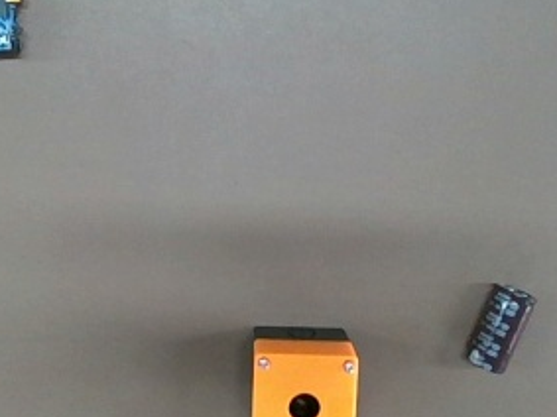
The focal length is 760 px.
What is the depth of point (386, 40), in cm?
54.6
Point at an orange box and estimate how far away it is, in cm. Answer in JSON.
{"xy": [304, 366], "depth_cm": 52.6}
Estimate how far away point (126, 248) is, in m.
0.580
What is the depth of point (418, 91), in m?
0.552
